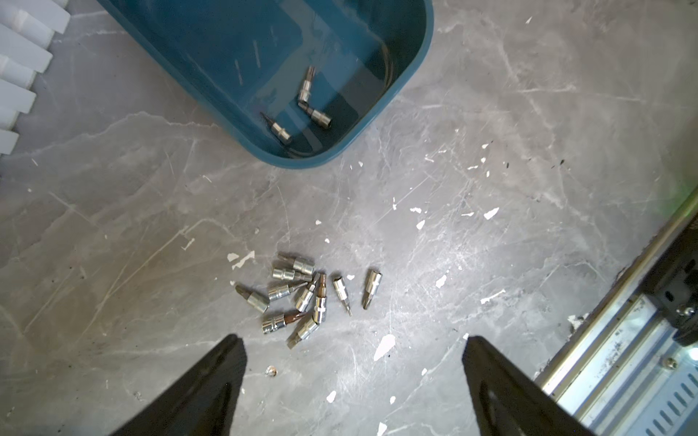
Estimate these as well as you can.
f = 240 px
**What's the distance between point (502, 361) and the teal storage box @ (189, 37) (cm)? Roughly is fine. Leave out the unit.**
30

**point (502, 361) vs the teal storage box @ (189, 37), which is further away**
teal storage box @ (189, 37)

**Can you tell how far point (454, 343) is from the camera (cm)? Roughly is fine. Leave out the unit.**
23

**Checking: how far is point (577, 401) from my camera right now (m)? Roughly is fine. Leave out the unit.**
0.24

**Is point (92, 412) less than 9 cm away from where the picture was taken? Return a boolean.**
False

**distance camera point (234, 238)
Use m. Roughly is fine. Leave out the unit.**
0.22

